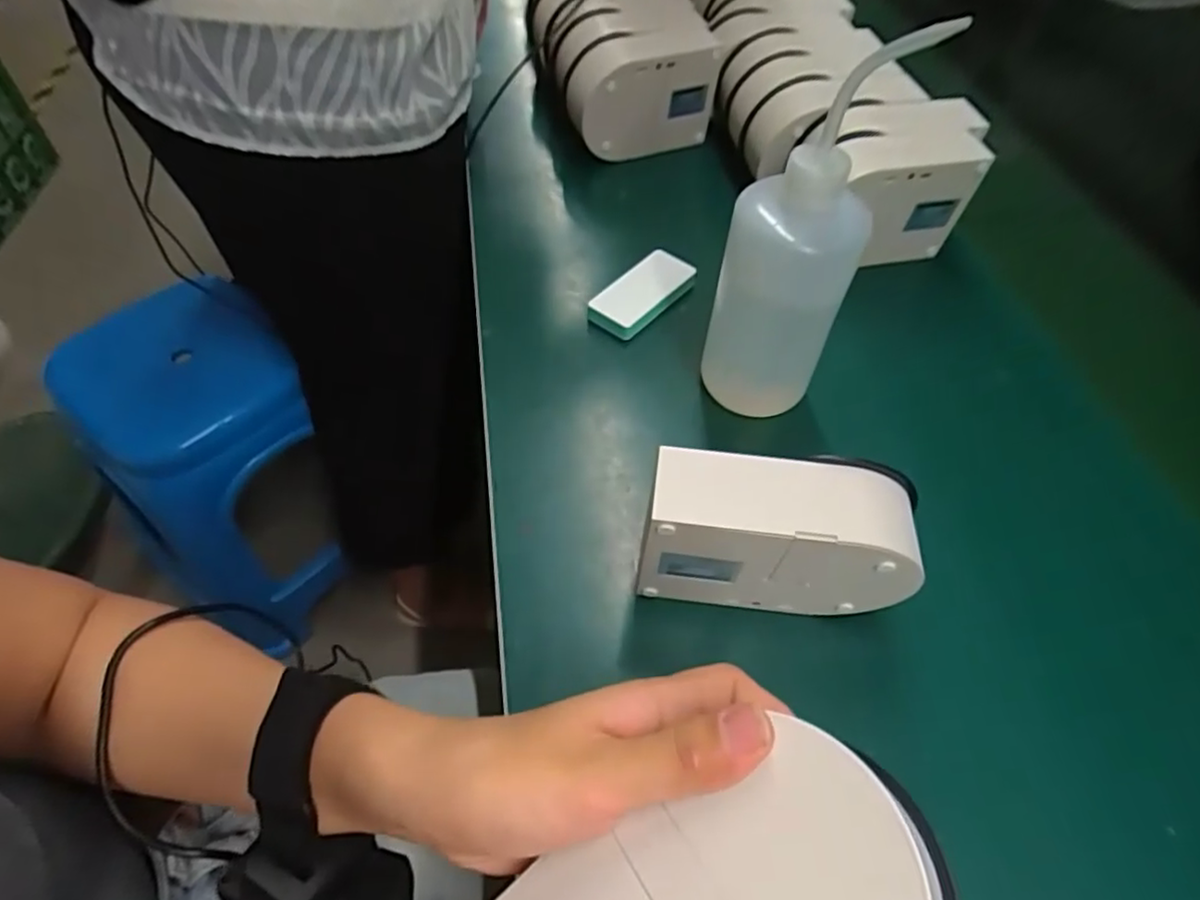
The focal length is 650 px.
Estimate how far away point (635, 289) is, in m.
0.51
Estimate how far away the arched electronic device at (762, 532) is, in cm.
33.1
